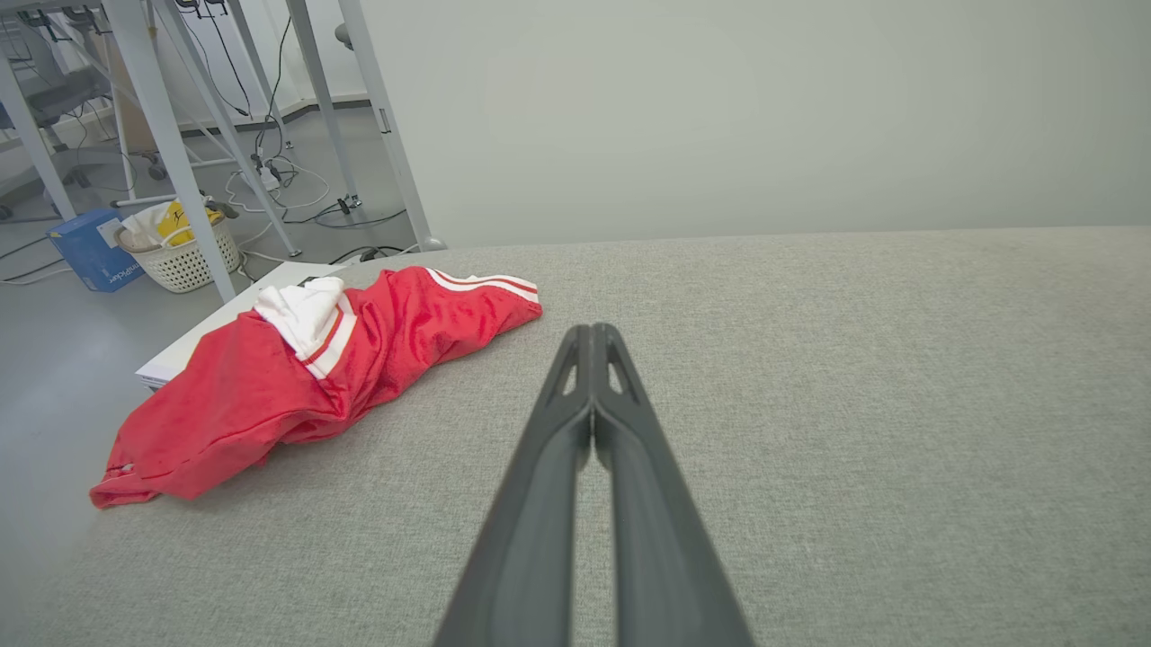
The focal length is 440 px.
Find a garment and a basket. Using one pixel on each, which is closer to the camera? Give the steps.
Garment: pixel (317, 356), depth ~ 25.3 cm
Basket: pixel (173, 266), depth ~ 115.4 cm
Depths: 25.3 < 115.4
Closer: garment
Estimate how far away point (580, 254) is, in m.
0.45
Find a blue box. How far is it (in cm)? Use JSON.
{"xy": [105, 266], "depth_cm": 120.4}
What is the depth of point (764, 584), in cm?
19.5
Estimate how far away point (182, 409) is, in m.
0.25
